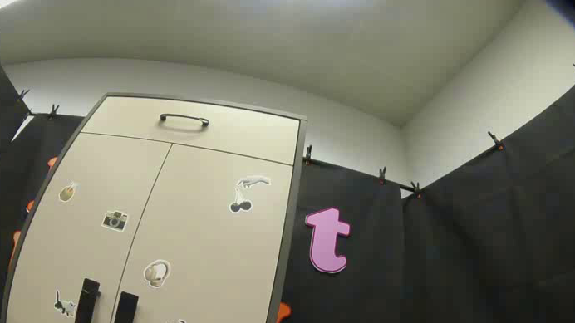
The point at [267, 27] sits 195.0 cm from the camera.
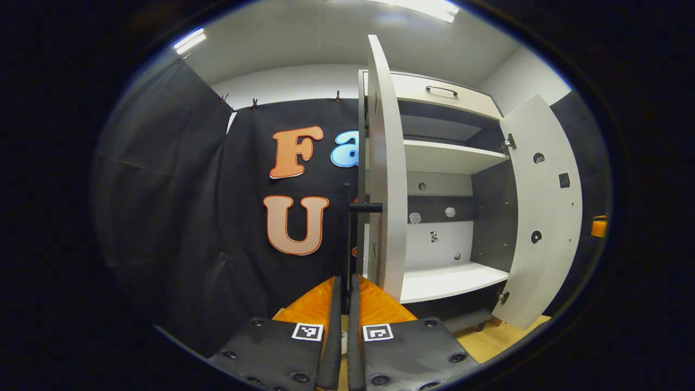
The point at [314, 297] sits 10.0 cm from the camera.
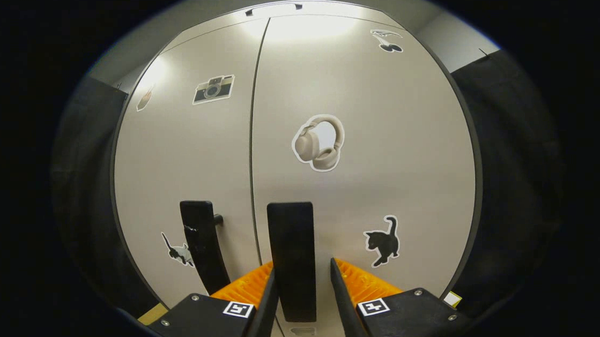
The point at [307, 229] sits 11.4 cm from the camera.
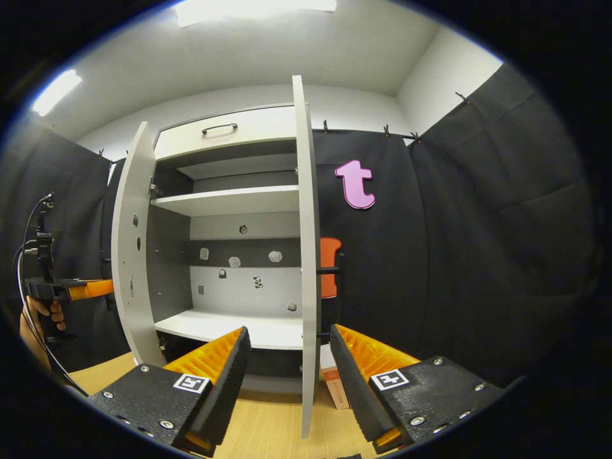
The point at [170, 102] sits 148.2 cm from the camera.
